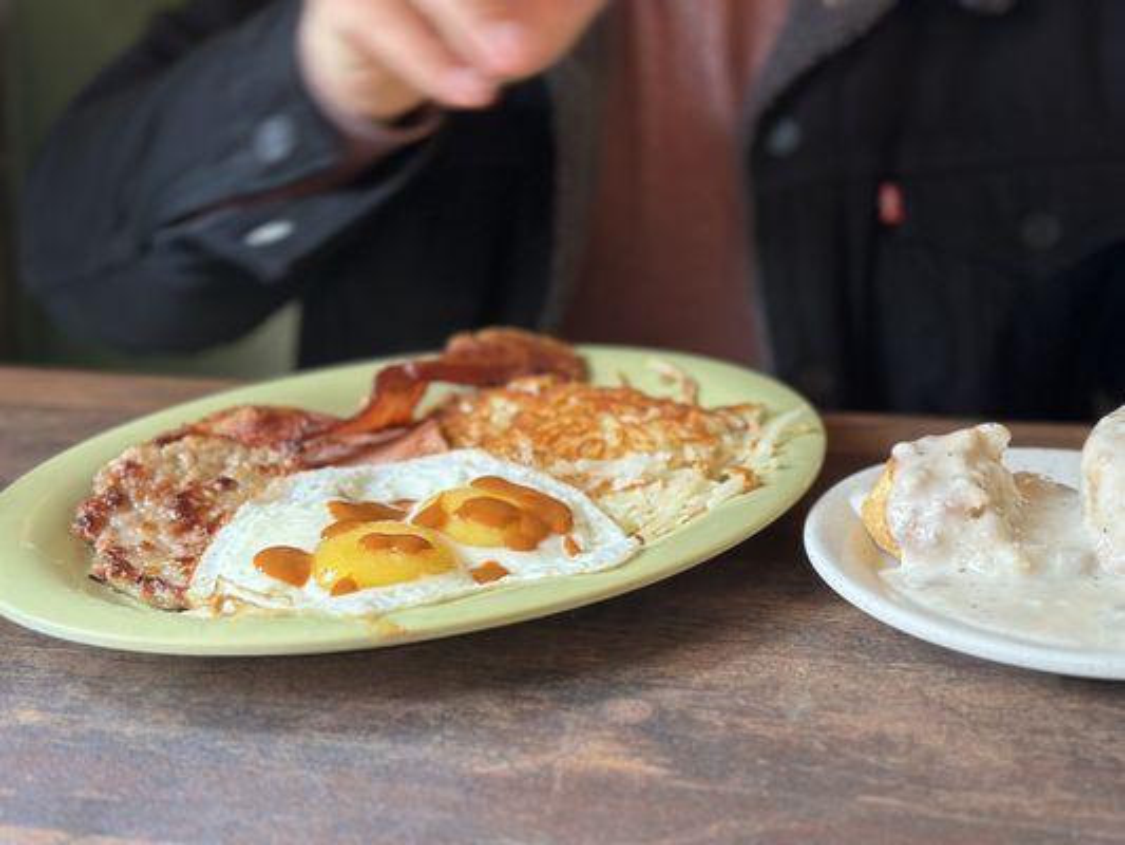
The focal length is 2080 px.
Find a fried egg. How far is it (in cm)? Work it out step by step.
Pixel: (404, 535)
Opposite edges: (201, 560), (606, 518)
Span in the image = sqrt((606 - 201)^2 + (560 - 518)^2) = 407 px
True span ≈ 12.7 cm
Depth = focal length * true span / span in the image = 2080 * 12.7 / 407 = 64.9 cm
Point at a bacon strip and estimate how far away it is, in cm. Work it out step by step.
Pixel: (461, 370)
Opposite edges: (321, 436), (566, 345)
Span in the image = sqrt((566 - 321)^2 + (436 - 345)^2) = 261 px
True span ≈ 10.3 cm
Depth = focal length * true span / span in the image = 2080 * 10.3 / 261 = 82.1 cm
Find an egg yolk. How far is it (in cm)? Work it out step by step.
Pixel: (497, 514)
Opposite edges: (418, 512), (573, 518)
Span in the image = sqrt((573 - 418)^2 + (518 - 512)^2) = 155 px
True span ≈ 4.8 cm
Depth = focal length * true span / span in the image = 2080 * 4.8 / 155 = 64.4 cm
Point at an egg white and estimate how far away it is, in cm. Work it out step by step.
Pixel: (391, 484)
Opposite edges: (205, 552), (632, 539)
Span in the image = sqrt((632 - 205)^2 + (552 - 539)^2) = 427 px
True span ≈ 13.6 cm
Depth = focal length * true span / span in the image = 2080 * 13.6 / 427 = 66.2 cm
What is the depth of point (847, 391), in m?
1.092
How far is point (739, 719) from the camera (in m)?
0.596
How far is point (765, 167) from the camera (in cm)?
105.0
